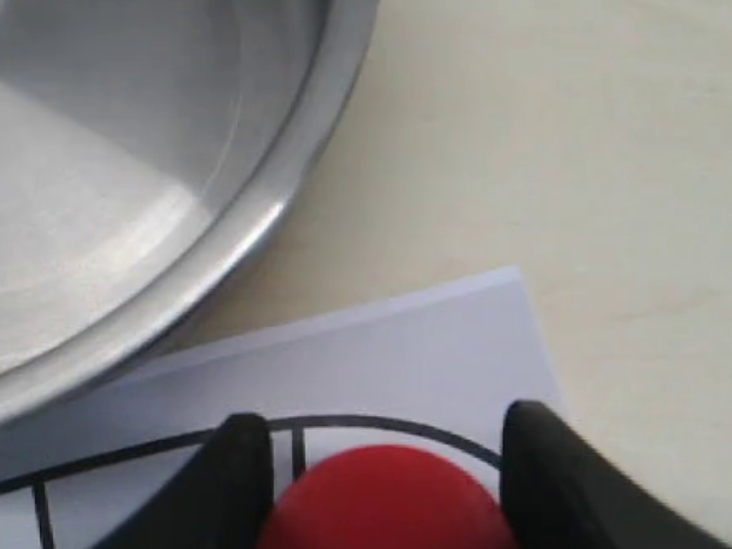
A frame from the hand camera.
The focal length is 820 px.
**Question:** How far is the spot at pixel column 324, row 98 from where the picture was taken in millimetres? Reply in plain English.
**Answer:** Seen from the camera, the spot at pixel column 324, row 98 lies at a depth of 130 millimetres.

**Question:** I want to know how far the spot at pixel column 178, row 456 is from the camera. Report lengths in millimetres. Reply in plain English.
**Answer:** Relative to the camera, the spot at pixel column 178, row 456 sits at a depth of 158 millimetres.

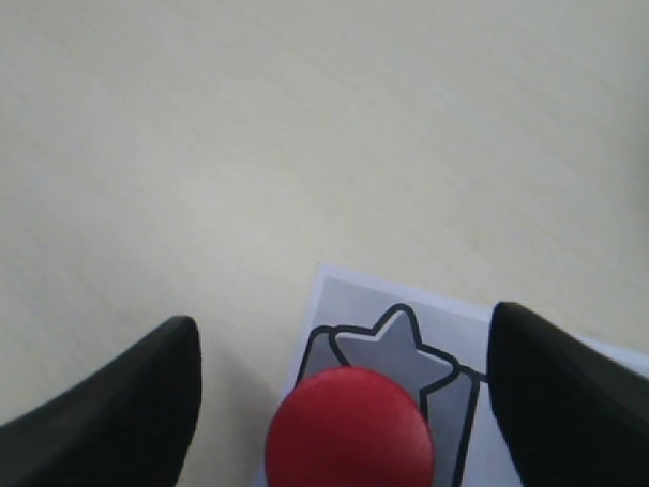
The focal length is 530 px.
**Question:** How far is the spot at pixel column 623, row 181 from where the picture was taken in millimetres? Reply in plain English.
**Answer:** Seen from the camera, the spot at pixel column 623, row 181 lies at a depth of 178 millimetres.

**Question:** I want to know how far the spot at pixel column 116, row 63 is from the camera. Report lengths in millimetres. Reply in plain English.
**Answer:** Relative to the camera, the spot at pixel column 116, row 63 sits at a depth of 194 millimetres.

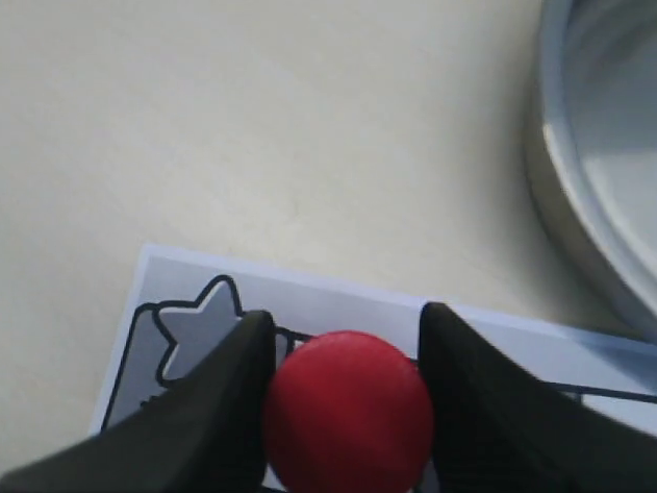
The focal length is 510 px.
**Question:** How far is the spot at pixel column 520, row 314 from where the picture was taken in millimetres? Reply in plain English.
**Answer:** Seen from the camera, the spot at pixel column 520, row 314 lies at a depth of 171 millimetres.

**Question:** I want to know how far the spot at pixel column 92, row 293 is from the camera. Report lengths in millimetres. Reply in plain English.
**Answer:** Relative to the camera, the spot at pixel column 92, row 293 sits at a depth of 173 millimetres.

